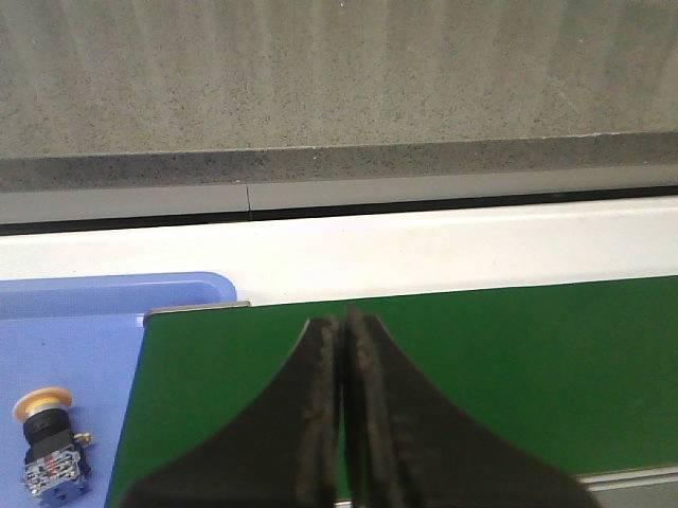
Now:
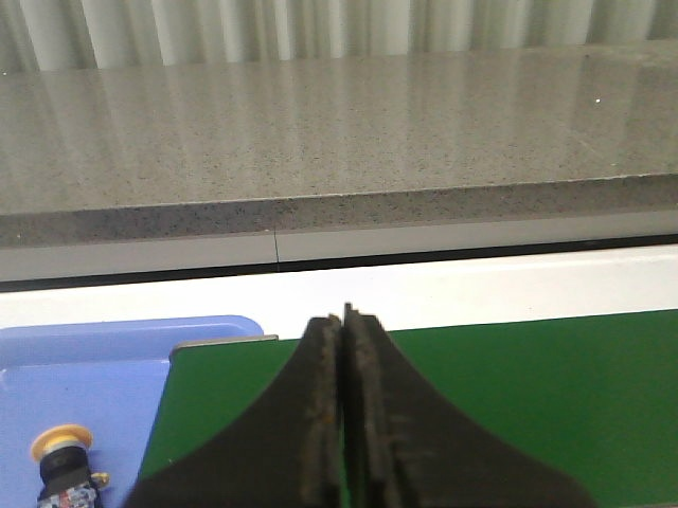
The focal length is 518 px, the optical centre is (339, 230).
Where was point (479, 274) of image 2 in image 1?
[448, 228]
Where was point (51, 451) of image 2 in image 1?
[33, 413]
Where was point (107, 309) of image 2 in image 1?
[77, 258]
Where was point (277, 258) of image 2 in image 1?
[249, 207]
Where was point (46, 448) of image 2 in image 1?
[28, 410]
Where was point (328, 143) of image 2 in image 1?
[302, 83]
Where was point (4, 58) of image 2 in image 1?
out of view
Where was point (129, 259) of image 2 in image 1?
[97, 206]
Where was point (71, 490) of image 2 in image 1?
[56, 453]
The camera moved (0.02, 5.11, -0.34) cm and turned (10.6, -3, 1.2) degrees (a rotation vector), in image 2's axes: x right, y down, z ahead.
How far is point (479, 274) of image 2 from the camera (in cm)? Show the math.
Same point in image 1: (448, 228)
Lens distortion: small
Corrected for the turn = (448, 228) rotated by (-10.6, 3, -1.2) degrees = (480, 323)
Disparity in y = 323 − 274 = 49 px
Pixels from centre = 323 − 230 = 93 px
Depth = (focal length × move down − pixels from centre × move ahead) ÷ disparity = (518 × 5.11 − 93 × (-0.34)) ÷ 49 = (2646.98 − (-31.62)) ÷ 49 = 2678.6 ÷ 49 = 54.7 cm
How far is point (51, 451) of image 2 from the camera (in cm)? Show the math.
Same point in image 1: (33, 413)
Lens distortion: small
Corrected for the turn = (33, 413) rotated by (-10.6, 3, -1.2) degrees = (49, 529)
Disparity in y = 529 − 451 = 78 px
Pixels from centre = 529 − 230 = 299 px
Depth = (focal length × move down − pixels from centre × move ahead) ÷ disparity = (518 × 5.11 − 299 × (-0.34)) ÷ 78 = (2646.98 − (-101.66)) ÷ 78 = 2748.64 ÷ 78 = 35.2 cm
